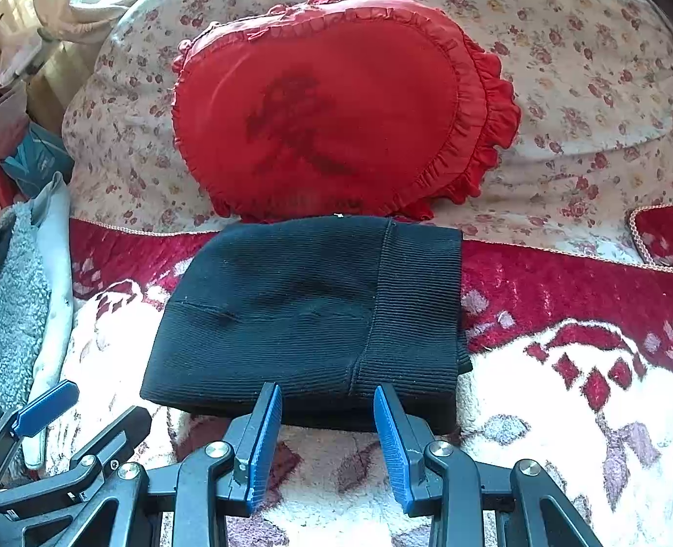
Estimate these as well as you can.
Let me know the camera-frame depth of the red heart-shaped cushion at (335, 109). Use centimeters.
27.3 centimeters
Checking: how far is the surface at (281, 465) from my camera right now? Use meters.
0.160 meters
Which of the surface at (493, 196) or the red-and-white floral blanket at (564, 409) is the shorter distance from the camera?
The red-and-white floral blanket at (564, 409)
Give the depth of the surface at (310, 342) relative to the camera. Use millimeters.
169 millimeters
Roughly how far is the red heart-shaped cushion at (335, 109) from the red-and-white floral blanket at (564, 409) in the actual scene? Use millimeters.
318 millimeters
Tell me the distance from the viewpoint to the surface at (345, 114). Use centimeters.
27.5 centimeters
